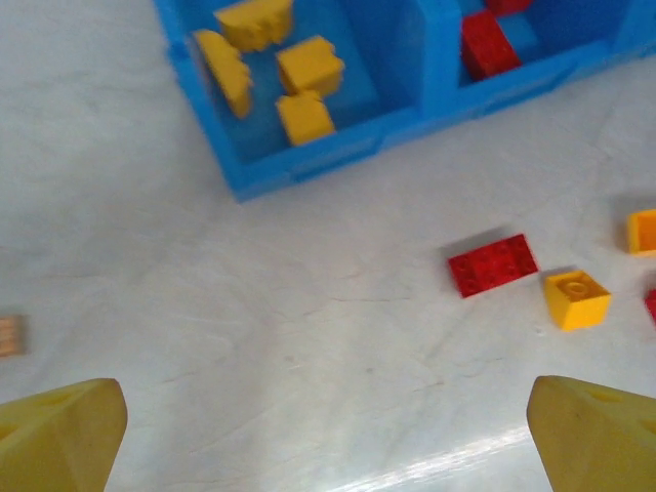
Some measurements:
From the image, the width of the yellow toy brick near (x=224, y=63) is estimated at 24mm.
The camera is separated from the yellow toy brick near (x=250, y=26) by 310mm.
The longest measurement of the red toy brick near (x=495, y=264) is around 62mm.
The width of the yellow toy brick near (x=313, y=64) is 46mm.
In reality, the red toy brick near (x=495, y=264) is 30mm wide.
